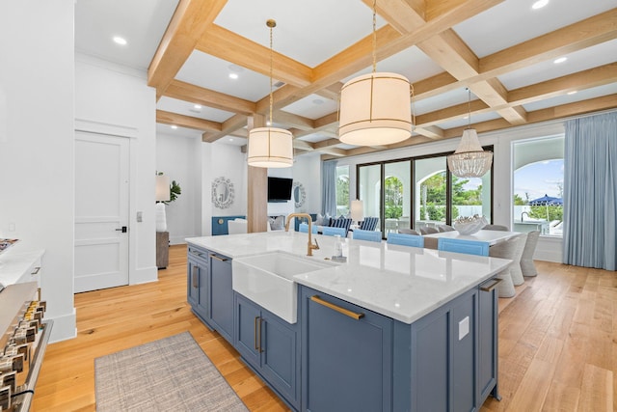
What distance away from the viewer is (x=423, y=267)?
172 cm

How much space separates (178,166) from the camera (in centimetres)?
801

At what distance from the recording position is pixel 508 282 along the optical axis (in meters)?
3.60

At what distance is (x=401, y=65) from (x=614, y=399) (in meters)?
3.83

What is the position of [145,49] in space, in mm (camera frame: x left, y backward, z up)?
(2117, -3492, 2023)

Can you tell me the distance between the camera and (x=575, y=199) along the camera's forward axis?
17.4ft

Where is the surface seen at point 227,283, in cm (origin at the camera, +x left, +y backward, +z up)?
(68, -226, -65)

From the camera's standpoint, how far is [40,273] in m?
2.31

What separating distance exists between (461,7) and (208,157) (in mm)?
7172

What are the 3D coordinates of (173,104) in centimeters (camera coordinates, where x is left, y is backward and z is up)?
(271, -540, 203)

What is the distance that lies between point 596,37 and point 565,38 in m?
0.24

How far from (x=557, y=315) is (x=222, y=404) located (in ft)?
11.8

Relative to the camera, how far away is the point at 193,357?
2.21 metres

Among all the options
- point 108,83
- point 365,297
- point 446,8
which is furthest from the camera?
point 108,83

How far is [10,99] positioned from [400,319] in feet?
10.7

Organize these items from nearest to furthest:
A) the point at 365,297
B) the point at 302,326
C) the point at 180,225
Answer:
1. the point at 365,297
2. the point at 302,326
3. the point at 180,225

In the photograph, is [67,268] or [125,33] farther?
[125,33]

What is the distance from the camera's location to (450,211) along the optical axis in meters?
7.27

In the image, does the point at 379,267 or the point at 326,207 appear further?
the point at 326,207

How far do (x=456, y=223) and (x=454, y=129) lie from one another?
139 inches

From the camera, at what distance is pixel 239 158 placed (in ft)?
29.1

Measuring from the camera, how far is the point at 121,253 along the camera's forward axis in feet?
12.9

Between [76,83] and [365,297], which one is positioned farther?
[76,83]
